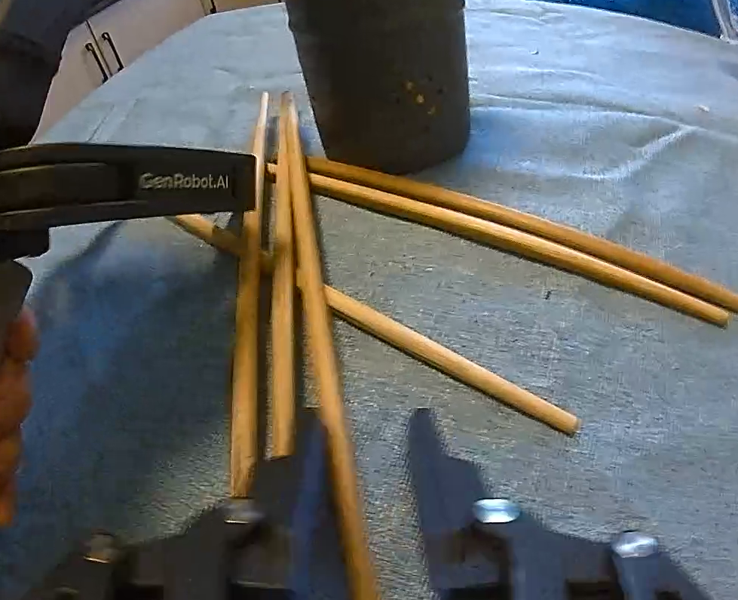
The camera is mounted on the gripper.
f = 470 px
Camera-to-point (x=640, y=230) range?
Looking through the camera, point (x=640, y=230) is about 16.2 centimetres away.

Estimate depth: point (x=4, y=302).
Point (x=4, y=302) is at a depth of 10.1 centimetres.

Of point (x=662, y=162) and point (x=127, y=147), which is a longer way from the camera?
Depth comparison of point (x=662, y=162) and point (x=127, y=147): the farther is point (x=662, y=162).

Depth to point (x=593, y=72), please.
Point (x=593, y=72) lies at roughly 24.8 centimetres from the camera.

